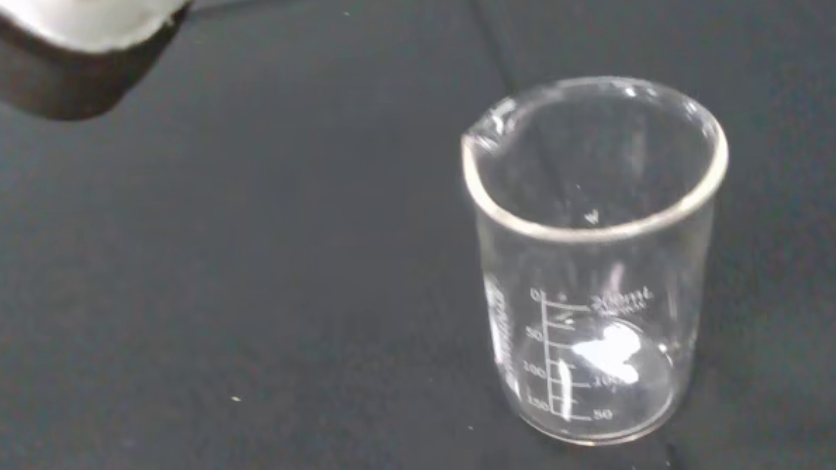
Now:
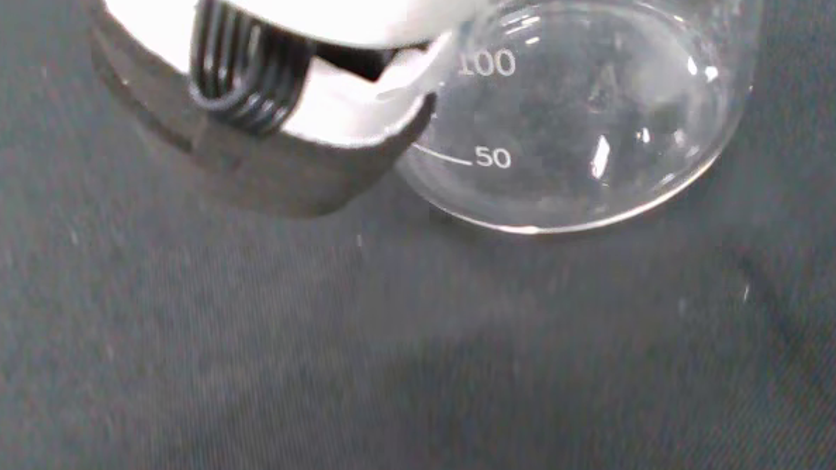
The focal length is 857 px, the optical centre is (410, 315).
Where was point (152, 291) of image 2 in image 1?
[364, 451]
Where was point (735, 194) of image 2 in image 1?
[671, 409]
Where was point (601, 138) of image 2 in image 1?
[599, 376]
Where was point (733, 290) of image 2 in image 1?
[665, 462]
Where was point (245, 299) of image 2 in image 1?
[412, 456]
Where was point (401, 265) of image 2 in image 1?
[492, 441]
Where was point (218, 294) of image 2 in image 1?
[398, 454]
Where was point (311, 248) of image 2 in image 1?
[445, 430]
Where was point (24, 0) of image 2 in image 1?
[286, 278]
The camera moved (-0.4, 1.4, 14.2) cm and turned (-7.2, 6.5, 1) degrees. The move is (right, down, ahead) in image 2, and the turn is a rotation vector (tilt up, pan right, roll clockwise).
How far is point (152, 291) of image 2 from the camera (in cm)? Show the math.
Match in image 1: (364, 451)
Lens distortion: small
Without the rotation = (364, 451) rotated by (7.2, -6.5, -1) degrees = (268, 345)
Shift in x = 268 - 152 = 116 px
Pixels from centre = 268 - 410 = -142 px
Depth = (focal length * move right - pixels from centre * move ahead) / shift = (857 * (-0.4) - (-142) * 14.2) / 116 = (-342.8 - (-2016.4)) / 116 = 1673.6 / 116 = 14.4 cm
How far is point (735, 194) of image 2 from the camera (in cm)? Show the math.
Match in image 1: (671, 409)
Lens distortion: small
Without the rotation = (671, 409) rotated by (7.2, -6.5, -1) degrees = (567, 296)
Shift in x = 567 - 735 = -168 px
Pixels from centre = 567 - 410 = 157 px
Depth = (focal length * move right - pixels from centre * move ahead) / shift = (857 * (-0.4) - 157 * 14.2) / (-168) = (-342.8 - 2229.4) / (-168) = -2572.2 / (-168) = 15.3 cm
